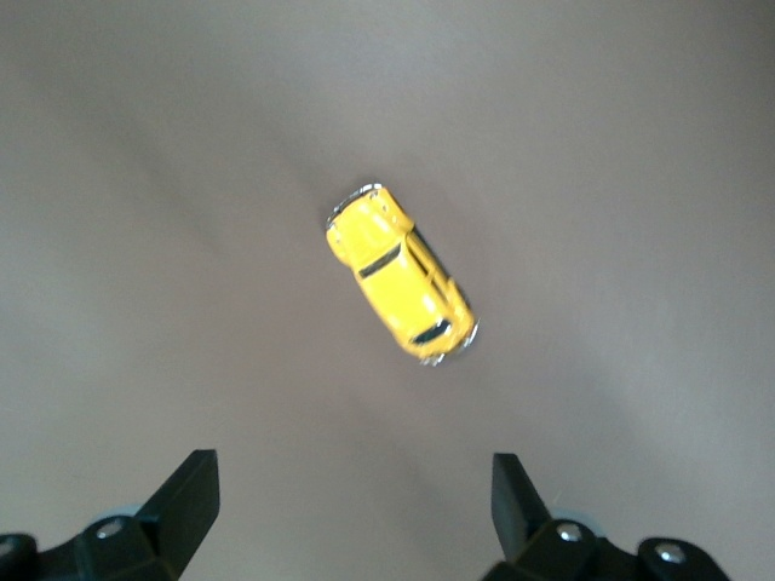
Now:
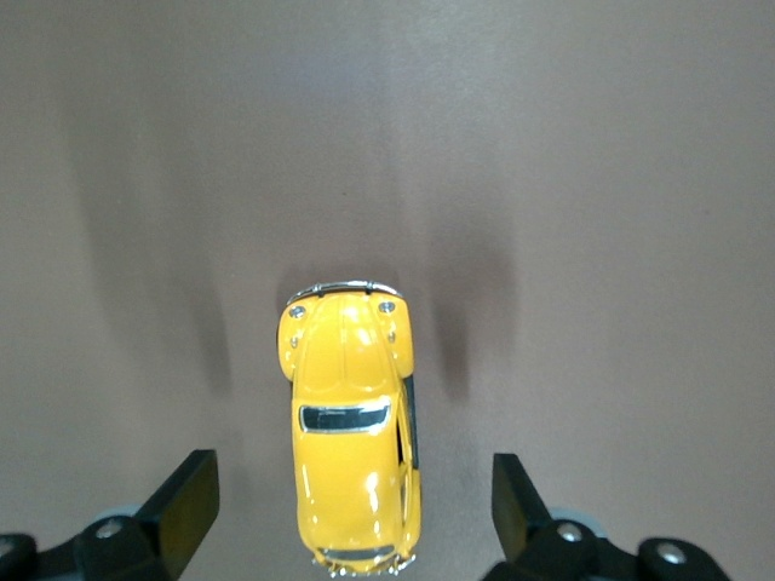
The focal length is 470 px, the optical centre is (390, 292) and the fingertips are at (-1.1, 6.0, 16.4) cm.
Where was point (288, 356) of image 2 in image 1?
[339, 250]
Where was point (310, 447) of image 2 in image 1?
[370, 284]
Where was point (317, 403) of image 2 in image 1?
[365, 265]
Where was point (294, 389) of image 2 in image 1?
[351, 265]
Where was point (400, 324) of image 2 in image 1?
[387, 199]
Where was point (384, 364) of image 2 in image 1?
[389, 226]
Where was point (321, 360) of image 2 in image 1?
[356, 242]
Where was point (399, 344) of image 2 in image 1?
[391, 210]
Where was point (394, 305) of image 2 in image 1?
[377, 191]
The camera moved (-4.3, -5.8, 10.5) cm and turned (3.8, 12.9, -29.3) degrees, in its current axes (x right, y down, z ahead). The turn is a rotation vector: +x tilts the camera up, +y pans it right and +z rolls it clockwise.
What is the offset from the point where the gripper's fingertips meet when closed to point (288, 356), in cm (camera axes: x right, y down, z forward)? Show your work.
Same point in image 1: (339, 250)
Lens distortion: small
With the camera's turn undone = (339, 250) rotated by (-3.8, -12.9, 29.3) degrees = (254, 231)
Parallax in y = 231 − 356 = -125 px
Pixels from centre = 231 − 292 = -61 px
Depth = (focal length × move down − pixels from centre × move ahead) ÷ parallax = (470 × (-5.8) − (-61) × 10.5) ÷ (-125) = (-2726 − (-640.5)) ÷ (-125) = -2085.5 ÷ (-125) = 16.7 cm
Right of the camera = (x − centre x) × depth ÷ focal length = (288 − 390) × 16.7 ÷ 470 = -3.6 cm
Down from the camera = (y − centre y) × depth ÷ focal length = (356 − 292) × 16.7 ÷ 470 = 2.3 cm
From the fingertips = (right, down, depth) − fingertips = (-3.6, 2.3, 16.7) − (-1.1, 6.0, 16.4) = (-2.5, -3.7, 0.3) cm
Between the fingers? no
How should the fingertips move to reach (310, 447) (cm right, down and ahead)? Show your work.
Same point in image 1: (370, 284)
Lens distortion: small
With the camera's turn undone = (370, 284) rotated by (-3.8, -12.9, 29.3) degrees = (265, 278)
Parallax in y = 278 − 447 = -169 px
Pixels from centre = 278 − 292 = -14 px
Depth = (focal length × move down − pixels from centre × move ahead) ÷ parallax = (470 × (-5.8) − (-14) × 10.5) ÷ (-169) = (-2726 − (-147)) ÷ (-169) = -2579 ÷ (-169) = 15.3 cm
Right of the camera = (x − centre x) × depth ÷ focal length = (310 − 390) × 15.3 ÷ 470 = -2.6 cm
Down from the camera = (y − centre y) × depth ÷ focal length = (447 − 292) × 15.3 ÷ 470 = 5.0 cm
From the fingertips = (right, down, depth) − fingertips = (-2.6, 5.0, 15.3) − (-1.1, 6.0, 16.4) = (-1.5, -1.0, -1.1) cm
Between the fingers? maybe
